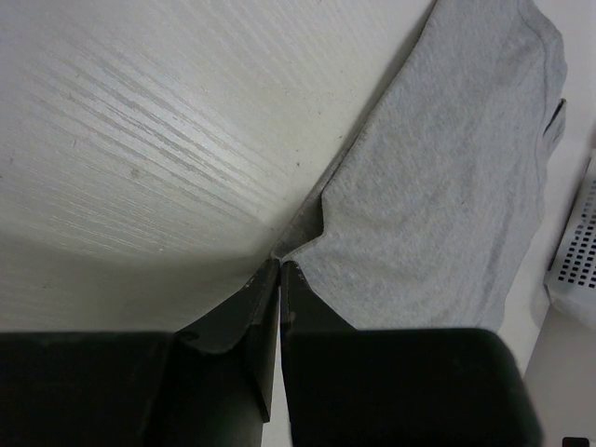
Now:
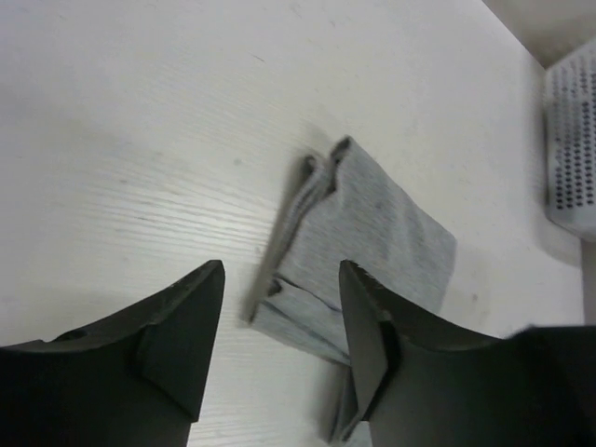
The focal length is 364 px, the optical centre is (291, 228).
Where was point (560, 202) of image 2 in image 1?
[563, 274]
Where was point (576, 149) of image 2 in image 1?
out of view
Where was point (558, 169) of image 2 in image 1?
[573, 244]
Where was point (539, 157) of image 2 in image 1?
[561, 226]
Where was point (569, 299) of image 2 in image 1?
[524, 356]
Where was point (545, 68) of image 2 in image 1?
out of view
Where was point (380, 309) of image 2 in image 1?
on the gripper
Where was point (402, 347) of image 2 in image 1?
on the gripper
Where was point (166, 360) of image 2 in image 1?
on the gripper
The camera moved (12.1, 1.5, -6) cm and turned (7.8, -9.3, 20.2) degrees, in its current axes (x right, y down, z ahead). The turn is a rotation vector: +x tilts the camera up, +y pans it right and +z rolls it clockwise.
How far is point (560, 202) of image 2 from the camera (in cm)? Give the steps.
In image 1: (563, 274)
Lens distortion: small
With the camera's turn undone = (563, 274) rotated by (-7.8, 9.3, -20.2) degrees = (680, 210)
Shift in x = 680 − 560 = 120 px
Pixels from centre = 680 − 291 = 389 px
Depth = (focal length × move right − pixels from centre × move ahead) / shift = (364 × 12.1 − 389 × (-6)) / 120 = (4404.4 − (-2334)) / 120 = 6738.4 / 120 = 56.2 cm
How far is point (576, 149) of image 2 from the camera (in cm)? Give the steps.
In image 1: out of view, so can't triangulate
Depth by eye ≈ 55.5 cm
